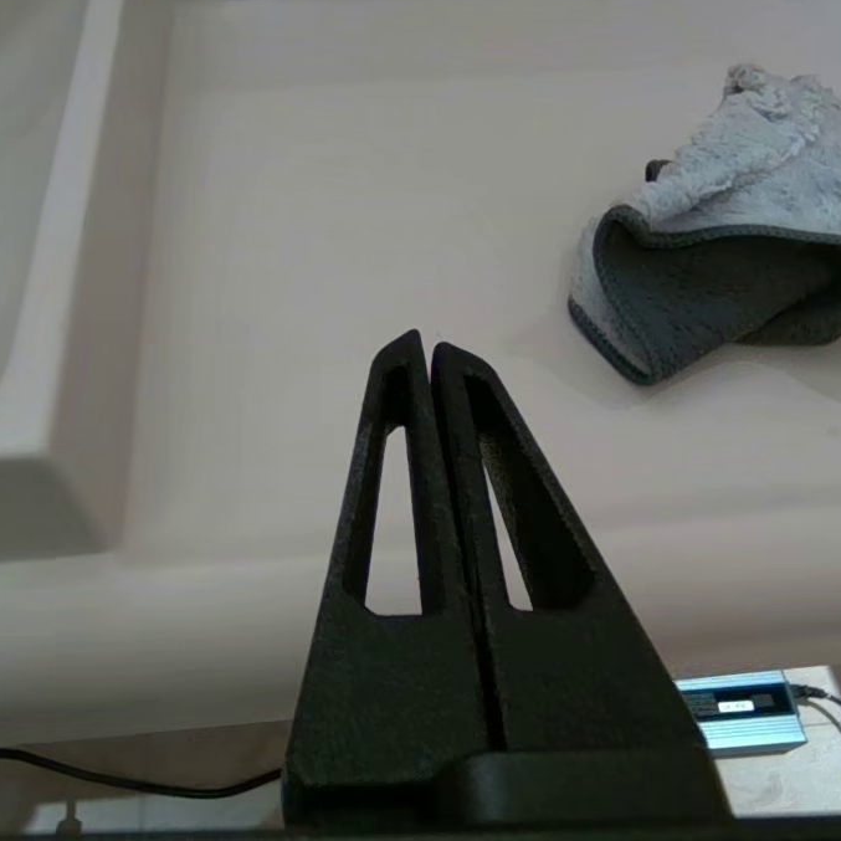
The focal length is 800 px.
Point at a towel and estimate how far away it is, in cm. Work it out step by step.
Location: (757, 242)
Endpoints: (749, 65), (773, 344)
Size in the image = √((773 - 749)² + (344 - 65)²) = 280 px
Actual size ≈ 9.3 cm
Depth = focal length × actual size / size in the image = 800 × 9.3 / 280 = 26.6 cm
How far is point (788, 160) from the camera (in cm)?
25.4
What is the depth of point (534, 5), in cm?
39.2
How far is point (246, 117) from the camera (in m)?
0.350
